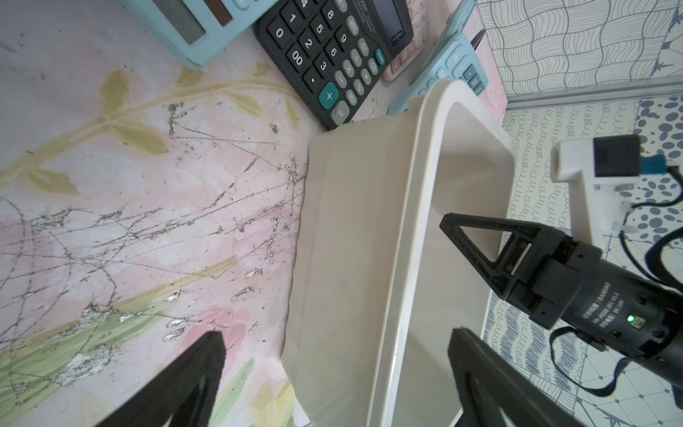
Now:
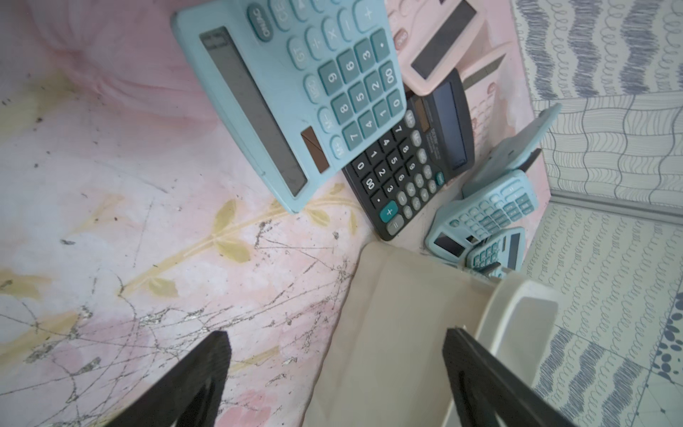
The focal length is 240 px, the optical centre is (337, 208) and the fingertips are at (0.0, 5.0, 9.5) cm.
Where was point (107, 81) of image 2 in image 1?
out of view
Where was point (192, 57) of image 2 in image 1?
out of view
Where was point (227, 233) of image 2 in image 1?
[125, 116]
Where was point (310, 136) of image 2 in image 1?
out of view
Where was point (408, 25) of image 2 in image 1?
out of view
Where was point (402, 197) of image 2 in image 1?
[340, 78]
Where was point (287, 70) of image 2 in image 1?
out of view
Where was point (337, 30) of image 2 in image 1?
out of view
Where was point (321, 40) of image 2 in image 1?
out of view
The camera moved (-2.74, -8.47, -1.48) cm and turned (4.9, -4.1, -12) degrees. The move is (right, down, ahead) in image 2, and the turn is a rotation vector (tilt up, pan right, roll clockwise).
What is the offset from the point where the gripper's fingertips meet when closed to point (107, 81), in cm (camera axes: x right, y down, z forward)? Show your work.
In image 1: out of view, so can't triangulate
Depth: about 12.7 cm
Right of the camera: about -12.2 cm
Down from the camera: about -6.3 cm
From the fingertips = (right, down, depth) - fingertips = (-12.2, -6.3, 12.7) - (0.0, 5.0, 9.5) = (-12.2, -11.3, 3.2) cm
Is that point where the fingertips would close? no
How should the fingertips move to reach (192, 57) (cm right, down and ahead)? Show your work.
In image 1: out of view, so can't triangulate
Depth: about 11.9 cm
Right of the camera: about -7.2 cm
Down from the camera: about -7.0 cm
From the fingertips = (right, down, depth) - fingertips = (-7.2, -7.0, 11.9) - (0.0, 5.0, 9.5) = (-7.2, -12.0, 2.4) cm
Is that point where the fingertips would close? no
